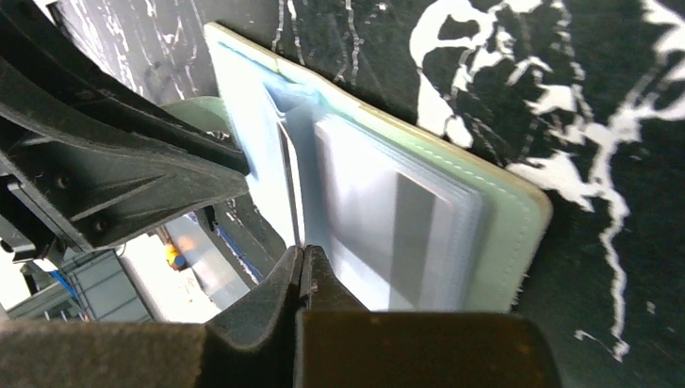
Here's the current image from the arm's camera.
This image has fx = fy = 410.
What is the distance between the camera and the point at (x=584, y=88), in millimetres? ~74mm
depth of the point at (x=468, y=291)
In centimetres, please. ~11.9cm
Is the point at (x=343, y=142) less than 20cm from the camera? Yes
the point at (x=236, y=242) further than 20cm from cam Yes
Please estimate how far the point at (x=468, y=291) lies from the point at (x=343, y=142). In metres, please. ~0.059m
